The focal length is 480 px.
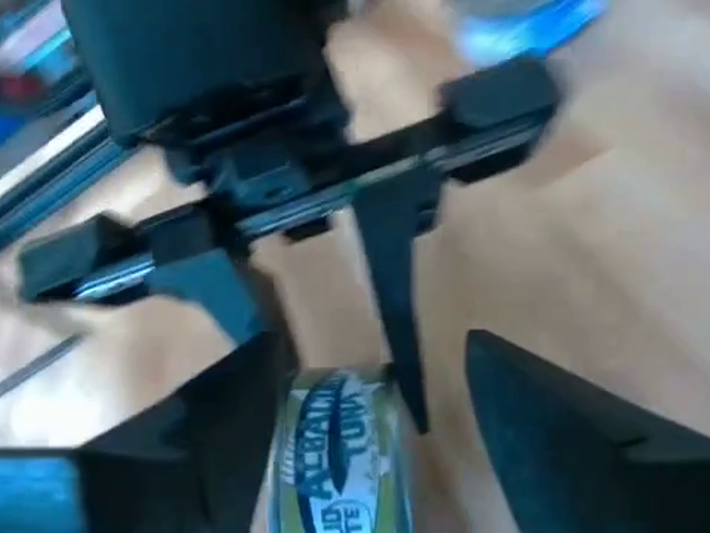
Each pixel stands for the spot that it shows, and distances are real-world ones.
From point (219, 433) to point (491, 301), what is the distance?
17.0 centimetres

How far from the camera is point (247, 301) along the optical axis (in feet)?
0.484

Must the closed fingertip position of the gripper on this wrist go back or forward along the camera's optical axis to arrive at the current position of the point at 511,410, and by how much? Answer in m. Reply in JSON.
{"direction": "back", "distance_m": 0.025}

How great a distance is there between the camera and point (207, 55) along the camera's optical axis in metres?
0.102

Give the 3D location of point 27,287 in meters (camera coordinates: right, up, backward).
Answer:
(-0.101, -0.007, -0.142)

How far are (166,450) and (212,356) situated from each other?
22.5 centimetres

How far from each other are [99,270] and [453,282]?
0.150 meters

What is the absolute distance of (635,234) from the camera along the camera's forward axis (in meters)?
0.203

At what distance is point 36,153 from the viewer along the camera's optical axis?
0.568 meters

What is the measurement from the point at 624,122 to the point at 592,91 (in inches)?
1.18

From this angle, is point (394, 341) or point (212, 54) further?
point (394, 341)

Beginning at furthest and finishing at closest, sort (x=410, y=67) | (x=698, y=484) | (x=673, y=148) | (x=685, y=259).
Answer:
(x=410, y=67) > (x=673, y=148) > (x=685, y=259) > (x=698, y=484)

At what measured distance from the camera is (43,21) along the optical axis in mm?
1249

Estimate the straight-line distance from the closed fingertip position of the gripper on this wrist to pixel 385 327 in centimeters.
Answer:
3.6

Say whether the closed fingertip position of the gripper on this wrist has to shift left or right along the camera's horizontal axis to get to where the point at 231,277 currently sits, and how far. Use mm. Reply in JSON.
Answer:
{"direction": "left", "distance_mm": 43}

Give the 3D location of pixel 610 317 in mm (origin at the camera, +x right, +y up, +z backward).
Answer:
(99, -20, -189)

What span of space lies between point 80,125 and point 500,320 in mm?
546

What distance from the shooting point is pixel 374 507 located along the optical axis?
11.1 centimetres

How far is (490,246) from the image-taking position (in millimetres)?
230

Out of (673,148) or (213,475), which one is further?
(673,148)

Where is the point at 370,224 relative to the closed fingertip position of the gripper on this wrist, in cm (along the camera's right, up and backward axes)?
(-0.1, 3.3, -3.3)

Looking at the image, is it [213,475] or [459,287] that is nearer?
[213,475]

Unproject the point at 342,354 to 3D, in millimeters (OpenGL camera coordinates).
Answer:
(-6, -43, -233)

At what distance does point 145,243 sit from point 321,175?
0.061 meters

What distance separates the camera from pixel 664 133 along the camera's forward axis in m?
0.222

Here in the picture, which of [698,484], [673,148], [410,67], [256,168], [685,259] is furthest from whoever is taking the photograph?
[410,67]

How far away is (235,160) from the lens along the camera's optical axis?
0.142 m
